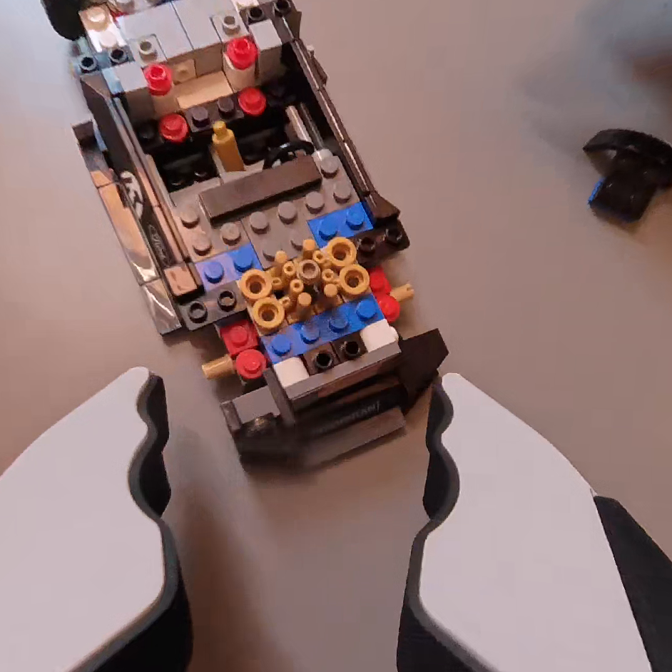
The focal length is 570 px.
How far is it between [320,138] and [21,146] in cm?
8.9

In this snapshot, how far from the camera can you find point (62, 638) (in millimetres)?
61

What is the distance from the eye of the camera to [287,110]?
0.18 metres

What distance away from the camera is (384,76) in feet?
0.67

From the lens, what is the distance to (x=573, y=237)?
199 mm

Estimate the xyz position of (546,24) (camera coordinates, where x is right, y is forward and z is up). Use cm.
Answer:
(7.2, 22.2, 10.5)

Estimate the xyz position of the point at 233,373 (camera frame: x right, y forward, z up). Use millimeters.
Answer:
(-28, 156, -11)

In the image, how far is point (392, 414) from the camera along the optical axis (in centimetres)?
16.6

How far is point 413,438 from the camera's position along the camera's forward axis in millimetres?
169

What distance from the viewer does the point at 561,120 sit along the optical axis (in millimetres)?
212

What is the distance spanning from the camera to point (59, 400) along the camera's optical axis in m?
0.15

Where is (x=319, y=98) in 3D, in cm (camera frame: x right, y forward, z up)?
(-0.5, 16.8, 6.3)

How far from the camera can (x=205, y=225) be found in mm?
153
